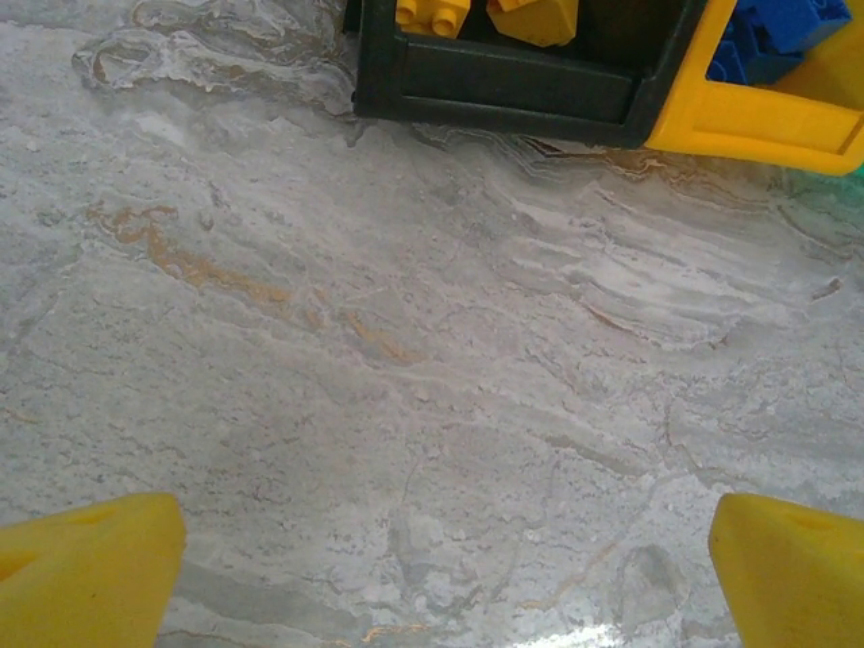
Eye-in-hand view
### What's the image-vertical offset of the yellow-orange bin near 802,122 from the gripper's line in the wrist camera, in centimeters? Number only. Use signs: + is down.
-5.3

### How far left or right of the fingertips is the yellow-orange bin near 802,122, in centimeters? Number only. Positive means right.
15.7

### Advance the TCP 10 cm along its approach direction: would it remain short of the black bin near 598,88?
yep

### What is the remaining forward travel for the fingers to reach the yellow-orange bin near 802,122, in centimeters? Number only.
17.9

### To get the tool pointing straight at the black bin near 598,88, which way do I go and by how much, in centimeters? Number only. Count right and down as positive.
[5.8, -6.7]

